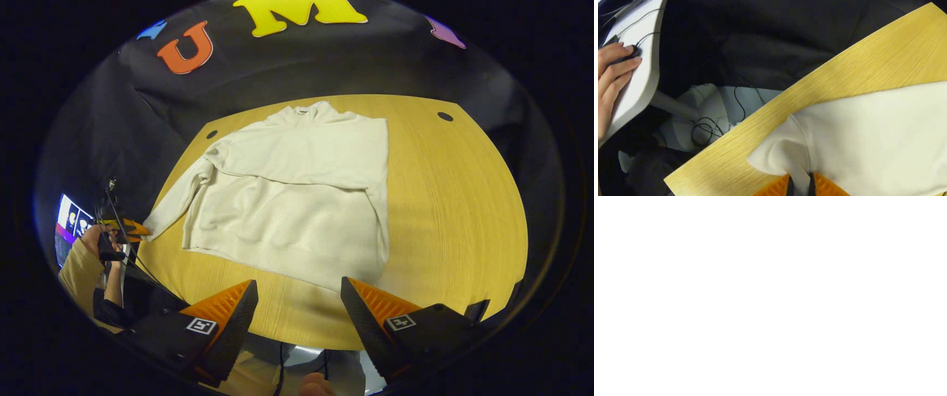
<question>i need the depth for the spot at 830,106
Roughly is fine.</question>
<answer>approximately 16 cm</answer>
<question>Camera distance of the spot at 789,153? Roughly is fine.</question>
<answer>approximately 14 cm</answer>
<question>Depth ordering question: the spot at 770,77 in front of the spot at 811,85 relative to the camera? (Y/N)</question>
<answer>N</answer>
<question>Say whether the spot at 925,52 is located less than 8 cm from the camera that shot this. (Y/N)</question>
<answer>N</answer>
<question>Could you estimate how far the spot at 844,108 is from the camera? Roughly is fine.</question>
<answer>approximately 16 cm</answer>
<question>Estimate depth: the spot at 902,193. Roughly is fine.</question>
<answer>approximately 12 cm</answer>
<question>Distance from the spot at 902,193 to the spot at 925,52? Roughly is fine.</question>
<answer>approximately 26 cm</answer>
